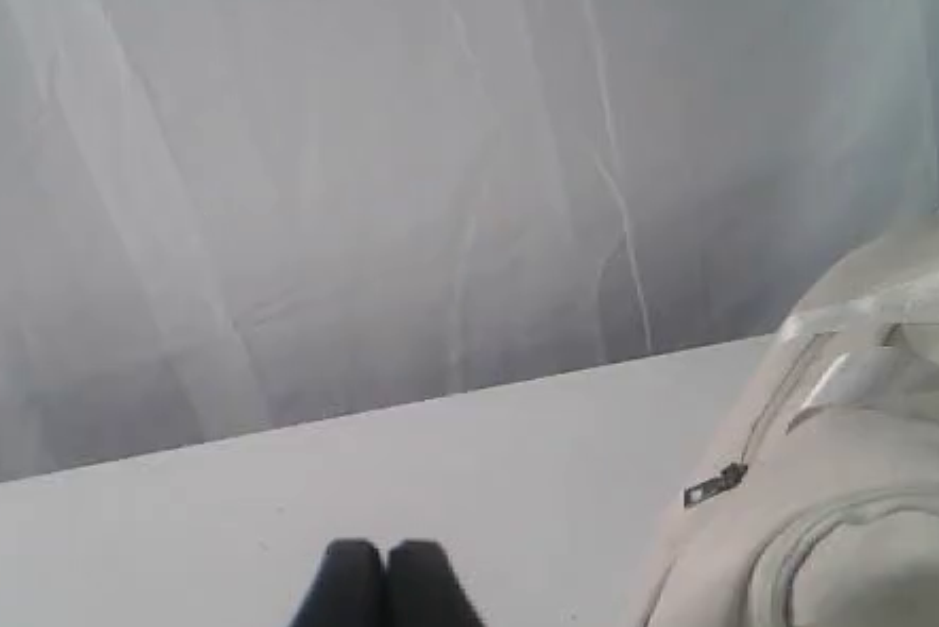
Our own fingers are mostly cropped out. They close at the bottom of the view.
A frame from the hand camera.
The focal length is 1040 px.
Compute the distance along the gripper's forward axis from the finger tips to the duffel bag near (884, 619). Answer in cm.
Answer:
14.2 cm
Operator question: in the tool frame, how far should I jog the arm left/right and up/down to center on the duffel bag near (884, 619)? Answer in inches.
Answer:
right 5.5 in; down 4.0 in
